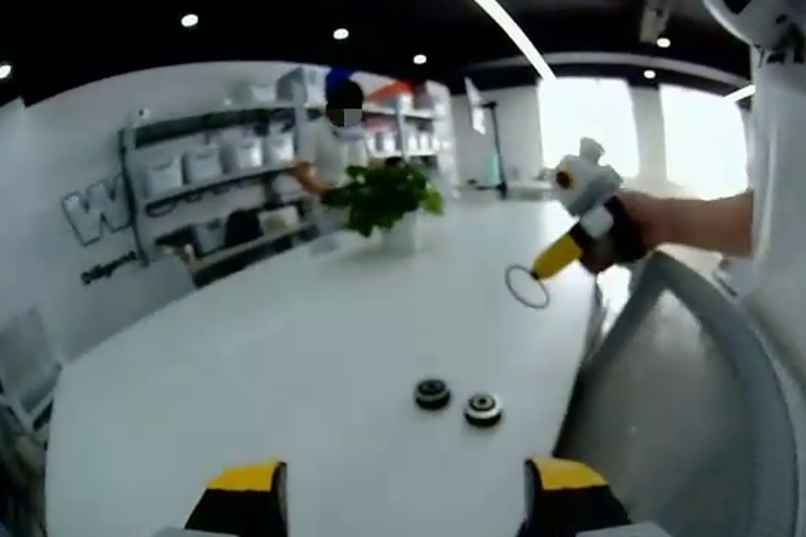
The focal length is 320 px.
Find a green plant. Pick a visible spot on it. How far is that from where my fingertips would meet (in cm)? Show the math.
Where the fingertips would meet: at (407, 463), depth ~ 11.6 cm
Green plant: at (380, 194), depth ~ 89.6 cm
Ahead = object depth - fingertip depth = 89.6 - 11.6 = 78.0 cm
Right of the fingertips ~ -5.8 cm
Down from the fingertips ~ -41.6 cm
Straight-line distance = sqrt(ahead**2 + right**2 + down**2) = sqrt(78.0**2 + (-5.8)**2 + (-41.6)**2) = 88.6 cm
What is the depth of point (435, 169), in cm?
415.8
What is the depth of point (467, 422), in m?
0.334
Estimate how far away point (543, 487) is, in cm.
8.1
